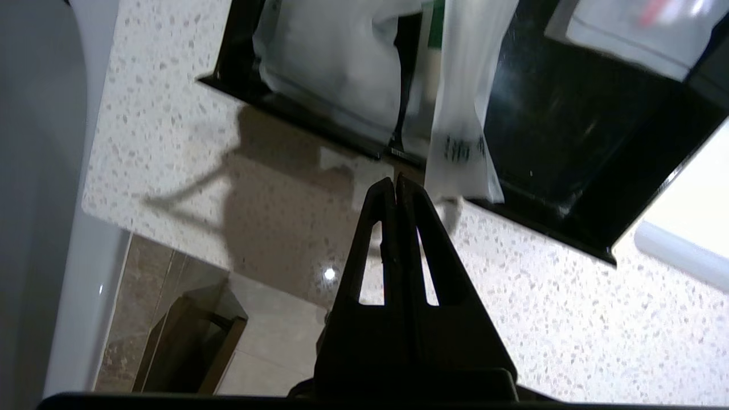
> the point at (570,91) vs the point at (245,250), which is further away
Return JSON.
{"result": "point at (245,250)"}
> am i right that the point at (326,95) is further from camera than the point at (709,386)
Return JSON.
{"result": false}
> depth of the point at (540,294)
Answer in mm. Return JSON.
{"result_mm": 241}
> What depth would a depth sensor at the camera report for the point at (689,329) in mm? Return JSON.
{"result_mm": 249}
> how far away is the point at (617,333) from the camera in this shot
Answer in mm. Return JSON.
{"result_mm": 252}
> how far the point at (540,294) from the point at (709,386)
Answer in mm. Return JSON.
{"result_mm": 161}
